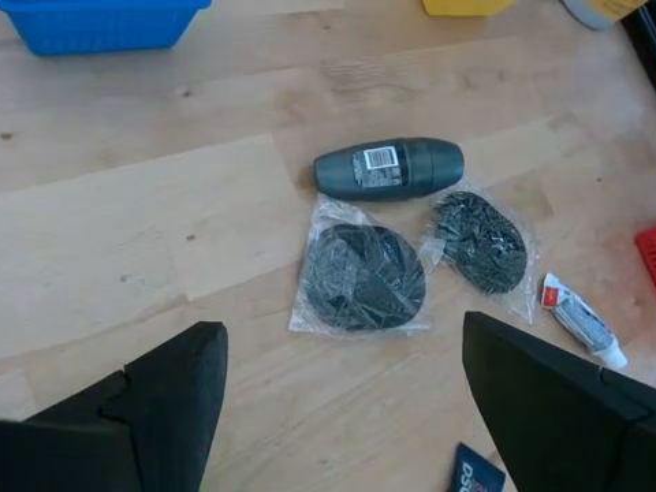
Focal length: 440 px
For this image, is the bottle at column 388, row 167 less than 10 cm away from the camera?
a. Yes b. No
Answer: b. No
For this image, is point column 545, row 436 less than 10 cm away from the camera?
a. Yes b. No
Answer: a. Yes
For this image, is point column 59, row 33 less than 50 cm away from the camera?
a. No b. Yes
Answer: b. Yes
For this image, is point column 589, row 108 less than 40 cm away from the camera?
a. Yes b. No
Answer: b. No
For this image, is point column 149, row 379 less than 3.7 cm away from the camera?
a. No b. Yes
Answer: a. No
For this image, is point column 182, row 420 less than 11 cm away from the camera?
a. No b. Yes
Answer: b. Yes
